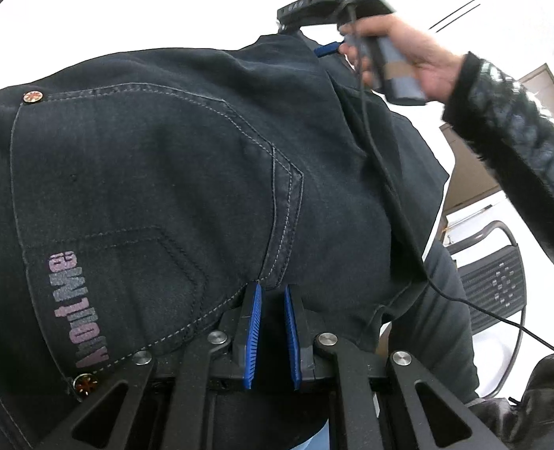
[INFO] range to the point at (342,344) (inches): 2.9
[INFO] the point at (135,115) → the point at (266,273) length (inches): 4.0
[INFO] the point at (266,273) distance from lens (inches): 4.9
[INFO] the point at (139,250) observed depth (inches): 3.5
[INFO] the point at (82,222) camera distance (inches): 3.0
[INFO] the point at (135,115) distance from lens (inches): 3.7
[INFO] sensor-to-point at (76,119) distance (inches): 3.0
